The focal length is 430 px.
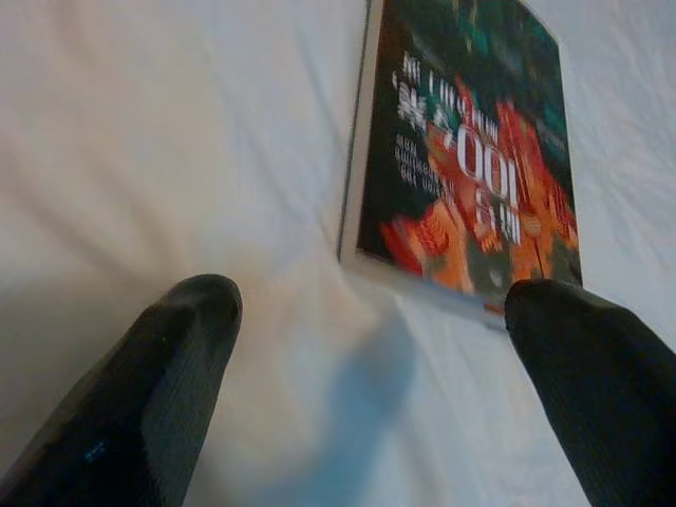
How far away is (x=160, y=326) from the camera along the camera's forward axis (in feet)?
0.236

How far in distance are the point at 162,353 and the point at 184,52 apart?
10.5 cm

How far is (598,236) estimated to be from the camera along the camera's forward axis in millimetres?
265

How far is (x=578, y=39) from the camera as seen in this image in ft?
1.119

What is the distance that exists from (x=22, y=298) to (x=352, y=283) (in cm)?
9.0

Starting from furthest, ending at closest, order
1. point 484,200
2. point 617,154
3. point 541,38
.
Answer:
point 617,154
point 541,38
point 484,200

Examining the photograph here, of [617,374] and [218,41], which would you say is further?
[218,41]

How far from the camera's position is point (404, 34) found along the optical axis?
18.6cm

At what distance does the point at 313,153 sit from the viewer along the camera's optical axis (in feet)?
0.493

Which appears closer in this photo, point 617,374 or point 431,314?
point 617,374

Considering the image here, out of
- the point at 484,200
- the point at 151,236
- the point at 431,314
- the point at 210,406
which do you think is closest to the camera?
the point at 210,406

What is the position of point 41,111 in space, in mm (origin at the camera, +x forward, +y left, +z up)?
(106, 74, 35)

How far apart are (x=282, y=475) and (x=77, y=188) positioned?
92mm

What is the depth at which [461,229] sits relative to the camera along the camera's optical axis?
6.86 inches

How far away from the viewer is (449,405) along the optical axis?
15.9 cm

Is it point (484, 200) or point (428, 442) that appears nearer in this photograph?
point (428, 442)

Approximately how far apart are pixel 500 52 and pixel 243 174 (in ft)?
0.570

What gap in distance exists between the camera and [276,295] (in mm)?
129

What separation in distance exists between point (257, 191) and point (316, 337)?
0.049 metres

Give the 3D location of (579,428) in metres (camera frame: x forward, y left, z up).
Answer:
(0.075, -0.041, -0.030)

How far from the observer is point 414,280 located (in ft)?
0.512

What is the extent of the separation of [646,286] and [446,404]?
8.36 inches

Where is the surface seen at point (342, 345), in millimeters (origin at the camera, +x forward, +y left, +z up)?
(138, 0, -29)
